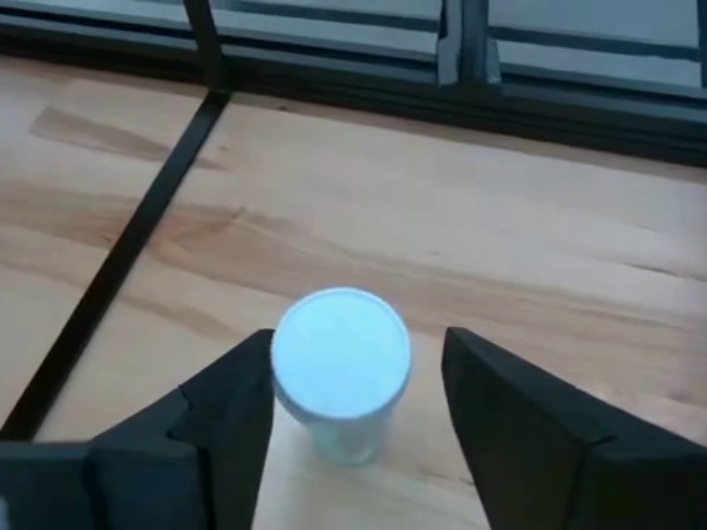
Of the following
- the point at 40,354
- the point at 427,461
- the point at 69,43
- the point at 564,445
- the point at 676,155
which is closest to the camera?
the point at 564,445

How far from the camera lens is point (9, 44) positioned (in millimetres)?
242

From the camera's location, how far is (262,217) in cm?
18.1

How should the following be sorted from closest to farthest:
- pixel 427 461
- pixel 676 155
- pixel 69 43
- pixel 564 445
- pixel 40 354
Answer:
pixel 564 445 → pixel 427 461 → pixel 40 354 → pixel 676 155 → pixel 69 43

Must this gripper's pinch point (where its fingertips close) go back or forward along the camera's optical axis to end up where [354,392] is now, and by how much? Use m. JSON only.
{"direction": "back", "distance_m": 0.027}

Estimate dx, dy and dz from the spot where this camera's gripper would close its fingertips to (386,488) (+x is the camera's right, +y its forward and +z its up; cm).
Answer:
(0.7, 1.9, -4.1)

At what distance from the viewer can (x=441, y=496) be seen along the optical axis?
0.13 m

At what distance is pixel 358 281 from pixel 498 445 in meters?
0.09

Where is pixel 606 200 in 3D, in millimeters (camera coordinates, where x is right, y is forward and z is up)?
(91, 179, 23)

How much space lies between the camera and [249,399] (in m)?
0.08

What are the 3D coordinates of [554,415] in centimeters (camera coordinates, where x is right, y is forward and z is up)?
(2.8, 6.8, -2.1)

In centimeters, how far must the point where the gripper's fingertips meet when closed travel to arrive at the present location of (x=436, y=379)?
4.5

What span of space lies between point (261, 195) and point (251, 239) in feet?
0.07

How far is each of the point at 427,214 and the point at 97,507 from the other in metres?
0.16

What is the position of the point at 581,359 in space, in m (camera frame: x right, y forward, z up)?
(0.067, 0.147, -0.028)

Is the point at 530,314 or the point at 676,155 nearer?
the point at 530,314

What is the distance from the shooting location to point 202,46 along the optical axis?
20.3cm

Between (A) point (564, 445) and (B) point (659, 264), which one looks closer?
(A) point (564, 445)

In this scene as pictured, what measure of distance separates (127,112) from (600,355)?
216mm

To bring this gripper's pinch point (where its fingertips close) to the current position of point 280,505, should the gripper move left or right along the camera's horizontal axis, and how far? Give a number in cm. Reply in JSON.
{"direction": "left", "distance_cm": 2.1}

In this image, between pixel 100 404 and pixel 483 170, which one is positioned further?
pixel 483 170

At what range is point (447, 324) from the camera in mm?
155

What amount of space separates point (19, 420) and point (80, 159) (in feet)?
0.38

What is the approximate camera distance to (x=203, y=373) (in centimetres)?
7.9

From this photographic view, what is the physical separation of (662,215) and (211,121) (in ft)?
0.59

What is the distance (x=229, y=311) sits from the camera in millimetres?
159

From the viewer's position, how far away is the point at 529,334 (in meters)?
0.15
